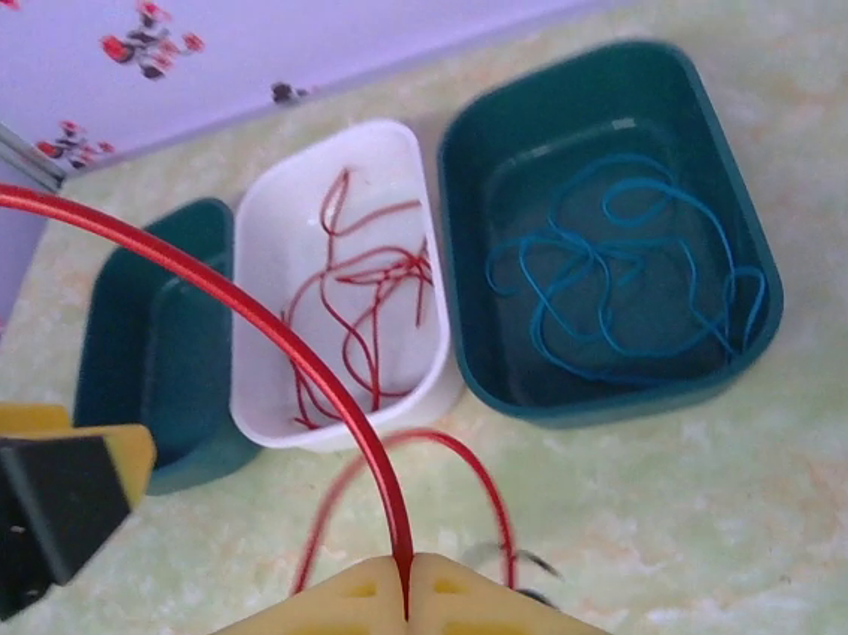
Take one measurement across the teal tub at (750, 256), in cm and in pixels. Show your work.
Actual size ≈ 16.6 cm
Opposite edges: (448, 297), (746, 189)
Size in pixels = √((746 - 448)² + (297 - 189)²) = 317 px
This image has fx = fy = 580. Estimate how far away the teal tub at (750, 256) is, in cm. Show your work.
Distance from the camera = focal length · actual size / size in pixels = 580 · 16.6 / 317 = 30.4 cm
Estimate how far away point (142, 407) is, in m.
0.52
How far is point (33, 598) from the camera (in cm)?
21.8
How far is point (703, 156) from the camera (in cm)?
33.6
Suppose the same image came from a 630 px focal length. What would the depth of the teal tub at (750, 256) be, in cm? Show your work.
Distance from the camera = focal length · actual size / size in pixels = 630 · 16.6 / 317 = 33.0 cm
